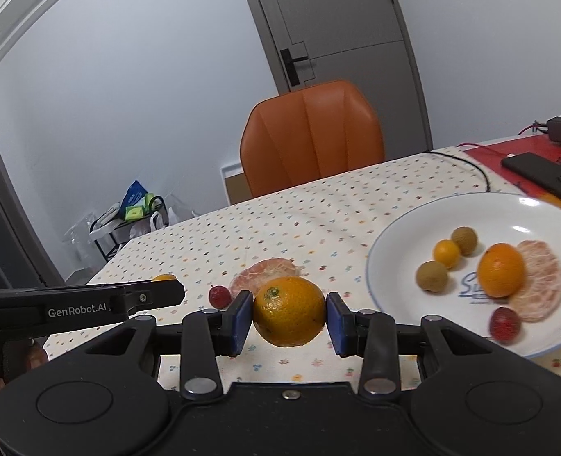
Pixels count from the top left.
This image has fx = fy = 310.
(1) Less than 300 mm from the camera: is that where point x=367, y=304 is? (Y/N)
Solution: Y
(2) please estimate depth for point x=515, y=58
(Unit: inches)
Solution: About 26.0 in from the camera.
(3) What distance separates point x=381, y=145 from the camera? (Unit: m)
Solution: It's 0.864 m away.
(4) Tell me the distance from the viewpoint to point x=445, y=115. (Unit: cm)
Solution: Roughly 142.6 cm.
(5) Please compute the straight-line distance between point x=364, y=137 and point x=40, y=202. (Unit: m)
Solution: 2.732 m
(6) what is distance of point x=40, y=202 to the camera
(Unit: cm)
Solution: Point x=40, y=202 sits about 212.7 cm away.
